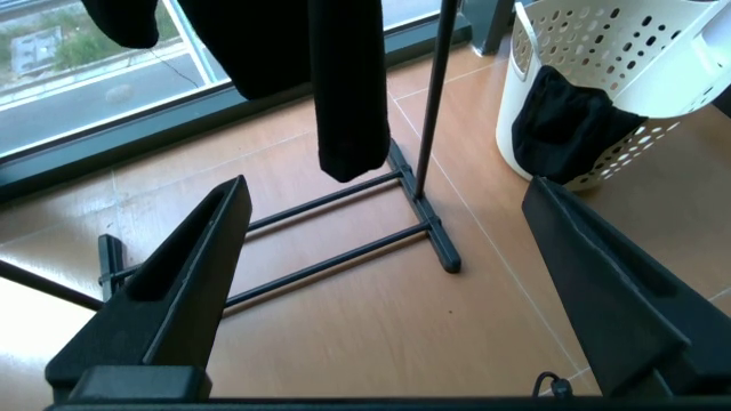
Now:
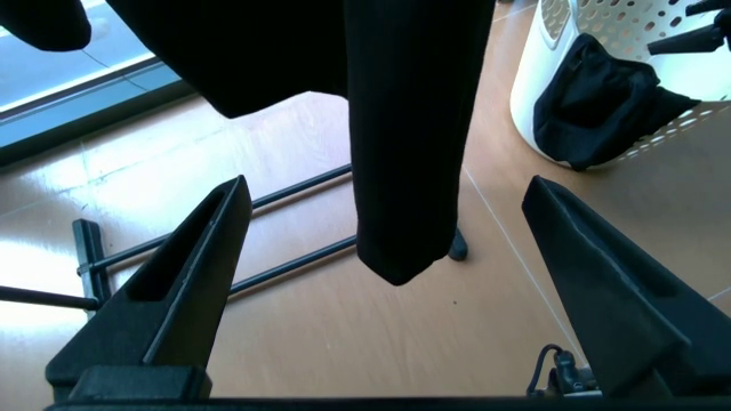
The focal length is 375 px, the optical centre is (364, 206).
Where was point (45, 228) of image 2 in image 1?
[72, 244]
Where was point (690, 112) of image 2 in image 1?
[643, 128]
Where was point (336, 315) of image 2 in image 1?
[338, 323]
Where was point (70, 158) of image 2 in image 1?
[100, 183]
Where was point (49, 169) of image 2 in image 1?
[81, 193]
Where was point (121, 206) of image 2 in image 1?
[143, 224]
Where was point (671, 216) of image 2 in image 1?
[648, 232]
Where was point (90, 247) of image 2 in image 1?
[112, 259]
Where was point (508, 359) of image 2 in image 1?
[503, 364]
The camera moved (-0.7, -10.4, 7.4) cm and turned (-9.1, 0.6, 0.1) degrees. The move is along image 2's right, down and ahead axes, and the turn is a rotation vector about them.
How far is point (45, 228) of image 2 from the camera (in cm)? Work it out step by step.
In image 1: (72, 244)
Lens distortion: small
With the camera's turn undone = (72, 244) rotated by (9.1, -0.6, -0.1) degrees = (67, 185)
Disparity in y = 185 − 228 = -43 px
Pixels from centre = 185 − 206 = -21 px
Depth = (focal length × move down − pixels from centre × move ahead) ÷ disparity = (375 × (-10.4) − (-21) × 7.4) ÷ (-43) = (-3900 − (-155.4)) ÷ (-43) = -3744.6 ÷ (-43) = 87.1 cm
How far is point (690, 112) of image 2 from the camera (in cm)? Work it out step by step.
In image 1: (643, 128)
Lens distortion: small
With the camera's turn undone = (643, 128) rotated by (9.1, -0.6, -0.1) degrees = (650, 64)
Disparity in y = 64 − 112 = -48 px
Pixels from centre = 64 − 206 = -142 px
Depth = (focal length × move down − pixels from centre × move ahead) ÷ disparity = (375 × (-10.4) − (-142) × 7.4) ÷ (-48) = (-3900 − (-1050.8)) ÷ (-48) = -2849.2 ÷ (-48) = 59.4 cm
